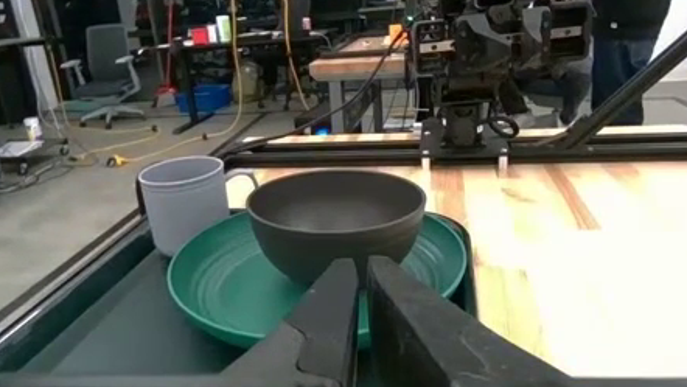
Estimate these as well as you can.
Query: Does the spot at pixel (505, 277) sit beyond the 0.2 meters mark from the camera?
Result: yep
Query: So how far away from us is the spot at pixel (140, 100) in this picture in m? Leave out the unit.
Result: 4.980
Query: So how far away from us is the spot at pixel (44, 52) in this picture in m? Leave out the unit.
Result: 4.424
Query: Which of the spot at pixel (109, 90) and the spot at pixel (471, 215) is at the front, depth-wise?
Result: spot at pixel (471, 215)
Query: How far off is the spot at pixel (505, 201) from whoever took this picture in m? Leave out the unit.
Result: 0.595
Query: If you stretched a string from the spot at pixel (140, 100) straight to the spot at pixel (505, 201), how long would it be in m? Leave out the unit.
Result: 5.014
